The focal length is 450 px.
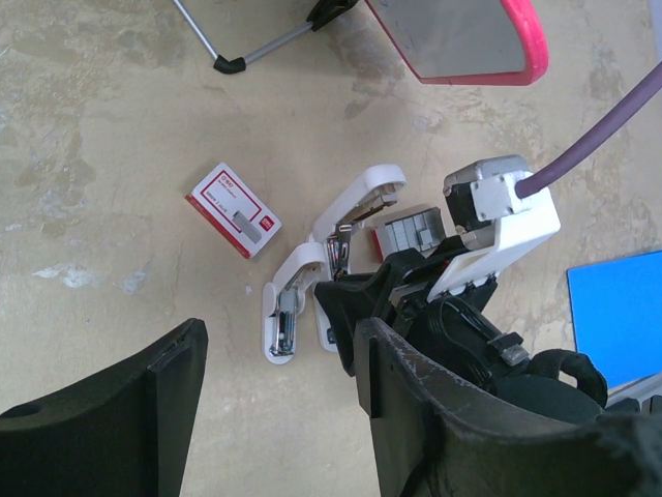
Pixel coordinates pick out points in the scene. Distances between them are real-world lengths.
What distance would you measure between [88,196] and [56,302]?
76mm

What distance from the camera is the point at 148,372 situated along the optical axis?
0.302ft

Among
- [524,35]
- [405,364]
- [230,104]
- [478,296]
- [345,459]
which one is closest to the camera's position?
[405,364]

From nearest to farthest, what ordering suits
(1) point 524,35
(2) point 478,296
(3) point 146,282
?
(1) point 524,35 < (2) point 478,296 < (3) point 146,282

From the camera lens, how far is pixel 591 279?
0.57 m

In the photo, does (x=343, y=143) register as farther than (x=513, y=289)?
No

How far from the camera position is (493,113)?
510 millimetres

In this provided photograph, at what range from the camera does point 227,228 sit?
334 mm

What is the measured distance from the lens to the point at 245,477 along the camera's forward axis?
0.34 meters

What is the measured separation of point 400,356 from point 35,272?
0.28m

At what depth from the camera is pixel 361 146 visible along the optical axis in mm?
418

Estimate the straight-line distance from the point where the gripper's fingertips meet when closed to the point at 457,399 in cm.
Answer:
7.5

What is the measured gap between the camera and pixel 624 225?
0.62m

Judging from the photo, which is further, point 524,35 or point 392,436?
point 524,35

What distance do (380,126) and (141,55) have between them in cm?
21.8

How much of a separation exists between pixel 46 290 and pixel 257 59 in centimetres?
24.2

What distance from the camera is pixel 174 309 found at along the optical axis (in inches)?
12.84

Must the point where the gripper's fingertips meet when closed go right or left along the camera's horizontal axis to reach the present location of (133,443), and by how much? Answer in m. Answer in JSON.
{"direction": "left", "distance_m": 0.023}

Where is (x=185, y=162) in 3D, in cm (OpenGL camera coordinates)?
(-11.2, 6.6, -33.7)

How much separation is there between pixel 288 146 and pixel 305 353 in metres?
0.18

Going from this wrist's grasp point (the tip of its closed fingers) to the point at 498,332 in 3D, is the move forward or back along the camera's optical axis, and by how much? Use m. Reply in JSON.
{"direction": "forward", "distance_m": 0.104}

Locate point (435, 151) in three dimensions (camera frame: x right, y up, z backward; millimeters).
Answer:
(107, 99, -463)

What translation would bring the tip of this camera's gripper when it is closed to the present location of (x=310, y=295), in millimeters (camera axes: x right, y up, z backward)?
(-3, -14, -236)

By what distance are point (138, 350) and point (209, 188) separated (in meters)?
0.13

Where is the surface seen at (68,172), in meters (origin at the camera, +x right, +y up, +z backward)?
(-0.181, 0.053, -0.297)

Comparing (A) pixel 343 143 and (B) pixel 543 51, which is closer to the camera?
(B) pixel 543 51

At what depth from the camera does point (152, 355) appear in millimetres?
103
